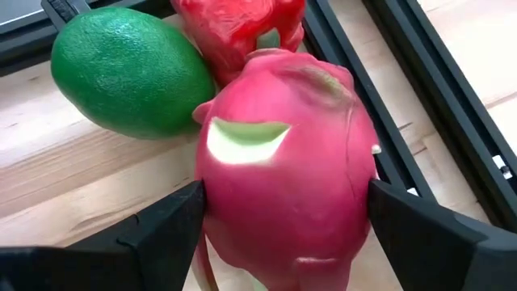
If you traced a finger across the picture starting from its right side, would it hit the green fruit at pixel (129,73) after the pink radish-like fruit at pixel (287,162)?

yes

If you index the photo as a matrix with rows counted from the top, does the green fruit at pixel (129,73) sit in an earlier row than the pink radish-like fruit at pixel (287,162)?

yes

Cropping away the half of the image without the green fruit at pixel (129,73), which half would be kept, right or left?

left

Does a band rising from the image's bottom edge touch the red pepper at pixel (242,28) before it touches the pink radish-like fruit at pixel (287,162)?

no

